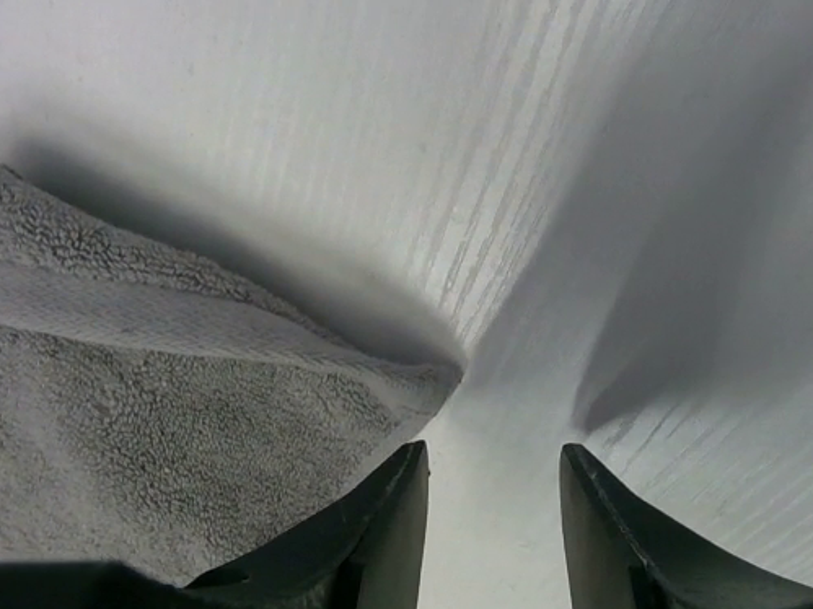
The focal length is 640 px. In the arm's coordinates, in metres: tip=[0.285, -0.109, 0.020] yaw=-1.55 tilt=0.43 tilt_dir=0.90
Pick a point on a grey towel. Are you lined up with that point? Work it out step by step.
Grey towel: at (162, 416)
Going straight down, the gripper lands at: (511, 424)
Offset right in the image ≈ -0.092 m
Offset up in the image ≈ -0.005 m
Image right, in the arm's axes = (cos(yaw), sin(yaw)) = (cos(-1.55), sin(-1.55)) = (0.021, -1.000)
Image up, in the arm's axes = (-sin(yaw), cos(yaw)) = (1.000, 0.021)
Move = offset right * image right + offset up * image up = -0.092 * (0.021, -1.000) + (-0.005) * (1.000, 0.021) = (-0.007, 0.092) m
Goal = tip + move = (0.285, -0.109) + (-0.007, 0.092) = (0.278, -0.017) m
Length of the move = sqrt((-0.007)^2 + 0.092^2) = 0.092 m
Lined up (within 0.02 m)? 0.092 >= 0.02, so no
